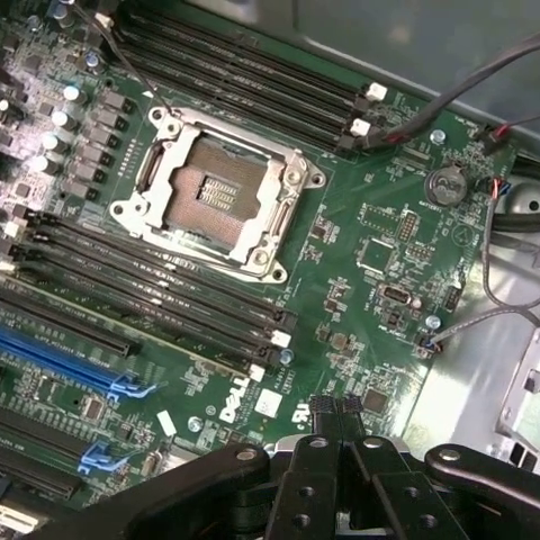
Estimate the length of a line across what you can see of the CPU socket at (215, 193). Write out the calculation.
Physical span ≈ 8.5 cm
Endpoints: (143, 164), (289, 223)
Span in the image = sqrt((289 - 143)^2 + (223 - 164)^2) = 157 px
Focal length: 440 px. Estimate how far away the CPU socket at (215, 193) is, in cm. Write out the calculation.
Depth = focal length * physical span / span in the image = 440 * 8.5 / 157 = 23.8 cm
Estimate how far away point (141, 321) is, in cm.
22.8
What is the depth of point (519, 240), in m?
0.259
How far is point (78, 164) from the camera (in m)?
0.238
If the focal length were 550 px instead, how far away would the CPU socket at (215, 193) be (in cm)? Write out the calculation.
Depth = focal length * physical span / span in the image = 550 * 8.5 / 157 = 29.8 cm
